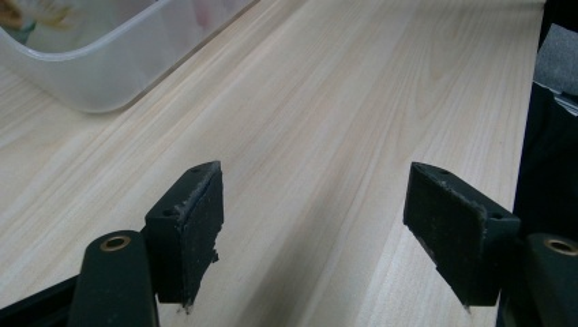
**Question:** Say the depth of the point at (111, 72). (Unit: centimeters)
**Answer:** 14.7 centimeters

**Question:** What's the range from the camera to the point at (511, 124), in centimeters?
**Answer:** 20.2 centimeters

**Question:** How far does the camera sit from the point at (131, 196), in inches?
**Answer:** 5.9 inches

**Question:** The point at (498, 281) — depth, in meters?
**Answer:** 0.065 meters

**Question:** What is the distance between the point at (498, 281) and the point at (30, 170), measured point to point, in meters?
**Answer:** 0.200 meters

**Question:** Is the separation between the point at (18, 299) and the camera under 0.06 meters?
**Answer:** Nope

